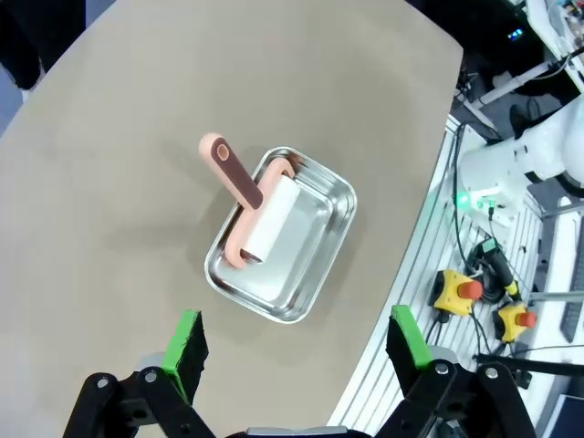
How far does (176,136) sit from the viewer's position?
398 mm

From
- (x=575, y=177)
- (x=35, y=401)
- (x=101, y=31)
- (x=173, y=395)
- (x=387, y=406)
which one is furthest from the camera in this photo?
(x=387, y=406)

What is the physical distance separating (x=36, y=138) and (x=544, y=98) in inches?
115.78

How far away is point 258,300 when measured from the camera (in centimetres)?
39.3

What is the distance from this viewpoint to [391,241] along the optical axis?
18.26 inches

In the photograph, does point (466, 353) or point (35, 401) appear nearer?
point (35, 401)

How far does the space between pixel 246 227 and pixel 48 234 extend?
0.252 m

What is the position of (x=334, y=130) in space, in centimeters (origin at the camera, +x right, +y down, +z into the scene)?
(6.3, -13.6, 46.5)

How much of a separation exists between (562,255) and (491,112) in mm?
1383

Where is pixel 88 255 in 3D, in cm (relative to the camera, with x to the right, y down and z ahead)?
(-24.3, 3.7, 34.5)

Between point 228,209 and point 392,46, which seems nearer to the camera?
point 228,209

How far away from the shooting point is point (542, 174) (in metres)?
0.530

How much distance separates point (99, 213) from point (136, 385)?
32.8 centimetres

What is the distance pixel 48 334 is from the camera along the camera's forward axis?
313mm

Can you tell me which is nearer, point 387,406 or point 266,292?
point 266,292

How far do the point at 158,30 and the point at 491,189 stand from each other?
0.716 meters

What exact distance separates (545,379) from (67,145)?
1.211 metres

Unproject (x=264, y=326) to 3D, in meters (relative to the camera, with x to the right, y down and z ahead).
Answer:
(-0.033, 0.126, 0.394)

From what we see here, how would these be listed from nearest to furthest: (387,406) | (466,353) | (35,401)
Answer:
(35,401) < (387,406) < (466,353)

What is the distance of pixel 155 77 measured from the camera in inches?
15.75

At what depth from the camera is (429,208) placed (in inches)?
26.53

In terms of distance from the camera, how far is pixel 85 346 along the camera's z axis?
0.326 metres

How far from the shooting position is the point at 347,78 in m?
0.488
